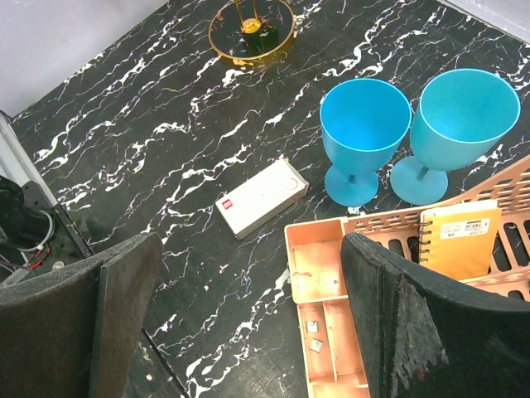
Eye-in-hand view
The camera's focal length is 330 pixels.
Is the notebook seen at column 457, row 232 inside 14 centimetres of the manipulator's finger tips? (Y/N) N
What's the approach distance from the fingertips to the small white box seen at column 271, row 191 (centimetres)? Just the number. 20.7
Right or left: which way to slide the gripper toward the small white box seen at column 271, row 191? right
